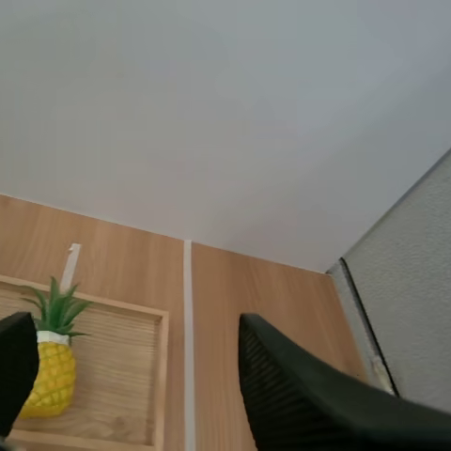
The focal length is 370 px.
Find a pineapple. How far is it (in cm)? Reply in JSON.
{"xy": [50, 396], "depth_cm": 31.0}
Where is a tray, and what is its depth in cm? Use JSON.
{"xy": [115, 412], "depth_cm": 36.7}
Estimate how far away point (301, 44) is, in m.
0.37
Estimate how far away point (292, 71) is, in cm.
38.9
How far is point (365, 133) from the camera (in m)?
0.44
